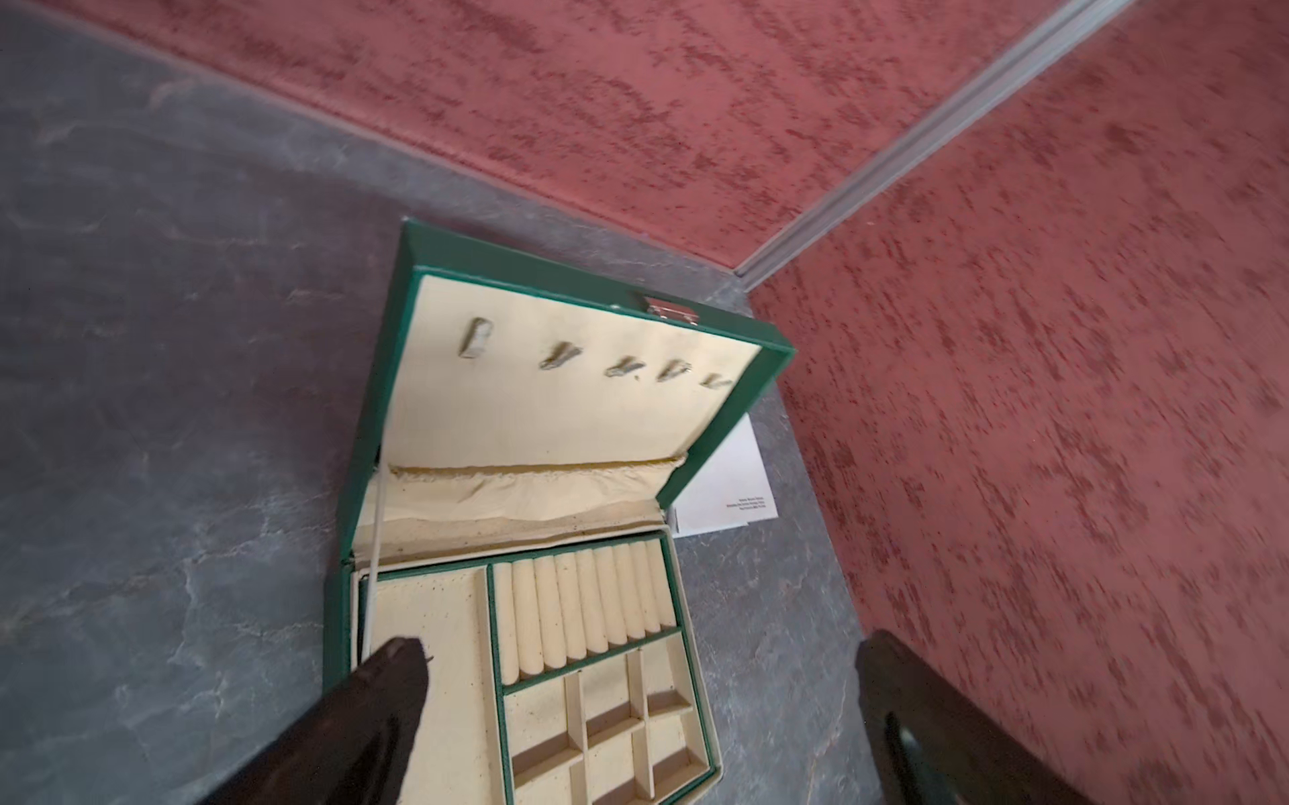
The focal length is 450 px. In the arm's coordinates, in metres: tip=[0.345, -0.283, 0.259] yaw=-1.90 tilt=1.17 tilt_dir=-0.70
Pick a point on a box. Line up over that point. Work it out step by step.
Box: at (561, 390)
Where the gripper would land: (360, 687)
Offset right in the image ~ 0.031 m
Offset up in the image ~ 0.129 m
Image right, in the arm's axes = (cos(yaw), sin(yaw)) = (cos(-1.90), sin(-1.90)) = (-0.323, -0.946)
Image up, in the arm's axes = (-sin(yaw), cos(yaw)) = (0.946, -0.323)
Move = offset right * image right + offset up * image up = 0.031 * (-0.323, -0.946) + 0.129 * (0.946, -0.323) = (0.112, -0.071) m
Target = tip + move = (0.345, -0.283) + (0.112, -0.071) = (0.457, -0.354) m
Distance to move = sqrt(0.112**2 + (-0.071)**2) = 0.133 m
Already lined up (within 0.02 m)? 0.133 >= 0.02, so no
